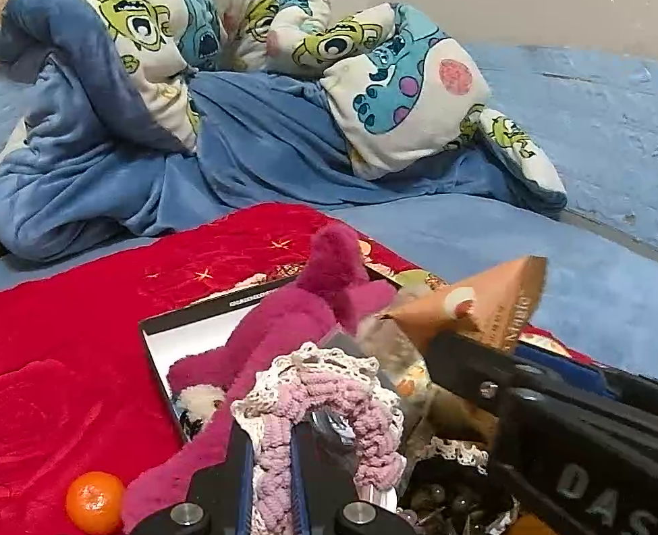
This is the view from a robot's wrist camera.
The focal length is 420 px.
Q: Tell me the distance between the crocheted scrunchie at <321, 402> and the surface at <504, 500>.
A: My estimate is 10.8 centimeters.
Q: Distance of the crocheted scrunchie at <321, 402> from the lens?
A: 11.6 centimeters or so.
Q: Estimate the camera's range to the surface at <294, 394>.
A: Somewhere near 11.3 centimeters.
